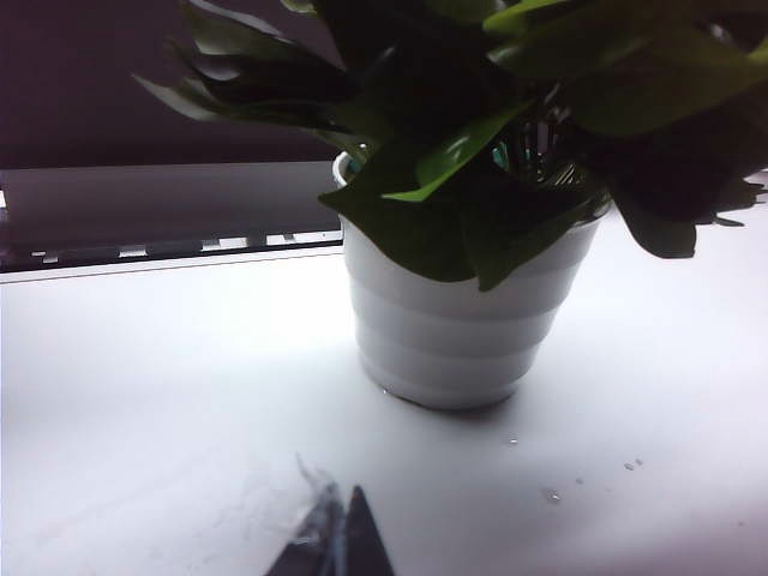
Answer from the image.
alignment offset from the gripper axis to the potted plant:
Right: 38 millimetres, up: 43 millimetres
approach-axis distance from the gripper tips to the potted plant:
104 millimetres
